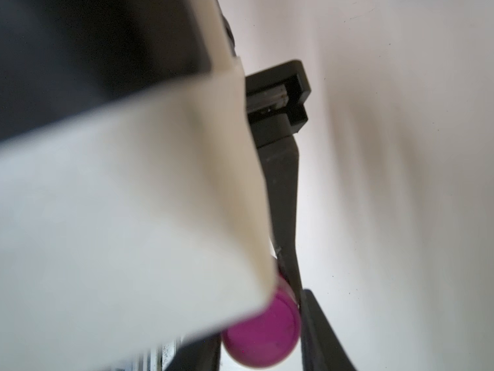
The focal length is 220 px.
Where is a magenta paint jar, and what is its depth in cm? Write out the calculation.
Position in the image: (260, 341)
Opposite edges: (237, 361), (296, 302)
Span in pixels = sqrt((296 - 237)**2 + (361 - 302)**2) = 83 px
Actual span ~ 3.3 cm
Depth = focal length * actual span / span in pixels = 220 * 3.3 / 83 = 8.7 cm
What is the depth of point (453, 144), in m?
0.241
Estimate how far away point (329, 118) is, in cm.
28.5
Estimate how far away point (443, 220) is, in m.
0.234
